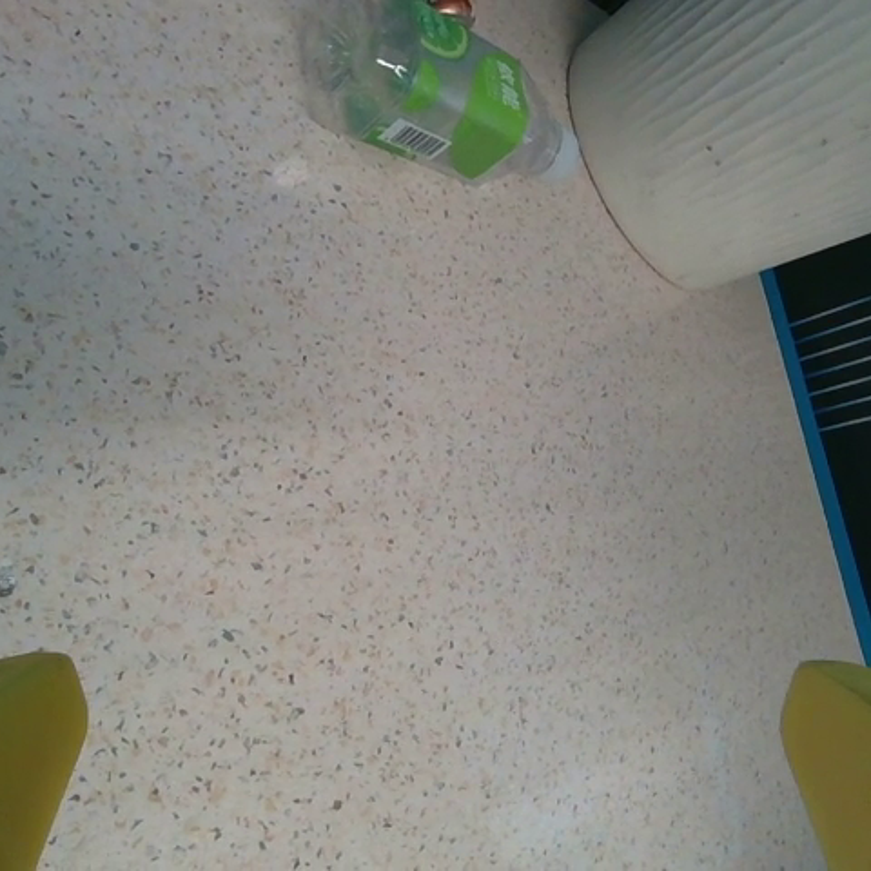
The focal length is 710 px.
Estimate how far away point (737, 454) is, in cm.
53.7
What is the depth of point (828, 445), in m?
0.685
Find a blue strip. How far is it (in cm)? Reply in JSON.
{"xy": [830, 490], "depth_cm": 65.7}
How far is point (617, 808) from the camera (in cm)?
34.6
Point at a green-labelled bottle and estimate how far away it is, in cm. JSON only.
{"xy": [441, 91], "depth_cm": 31.8}
